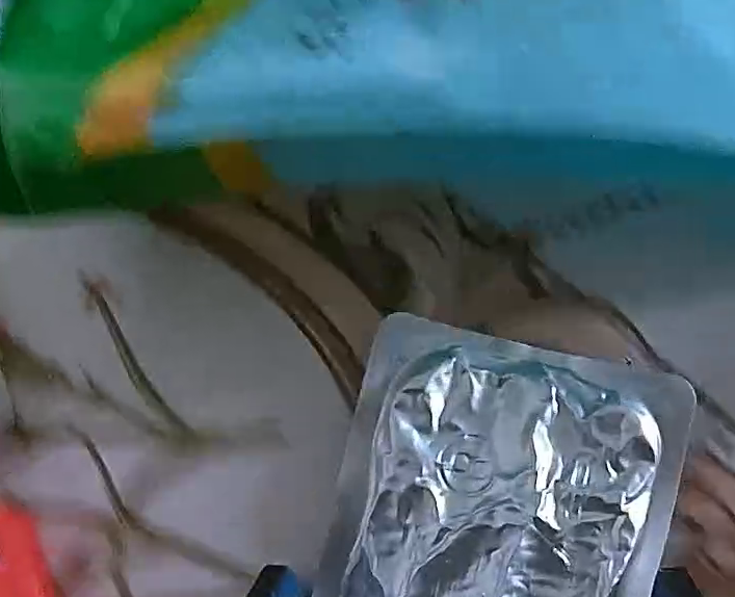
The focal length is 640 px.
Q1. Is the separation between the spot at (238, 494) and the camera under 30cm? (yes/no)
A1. yes

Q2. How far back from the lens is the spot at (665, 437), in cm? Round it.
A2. 10cm

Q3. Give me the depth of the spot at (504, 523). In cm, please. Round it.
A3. 10cm

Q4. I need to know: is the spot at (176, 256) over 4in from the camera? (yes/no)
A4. yes

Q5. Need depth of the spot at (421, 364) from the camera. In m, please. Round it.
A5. 0.11m

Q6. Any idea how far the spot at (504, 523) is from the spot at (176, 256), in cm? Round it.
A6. 9cm

